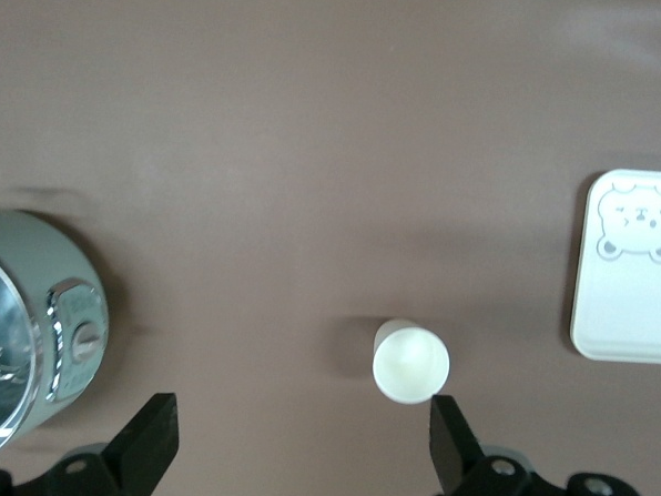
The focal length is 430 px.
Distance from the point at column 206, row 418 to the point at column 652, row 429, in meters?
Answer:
about 0.550 m
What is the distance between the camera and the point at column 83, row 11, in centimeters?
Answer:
about 48.4 cm
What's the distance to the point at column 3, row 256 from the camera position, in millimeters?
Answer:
about 388 mm
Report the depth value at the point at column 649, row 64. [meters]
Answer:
about 0.487 m
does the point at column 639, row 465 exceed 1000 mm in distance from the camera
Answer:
no
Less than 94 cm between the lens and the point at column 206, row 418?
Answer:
yes
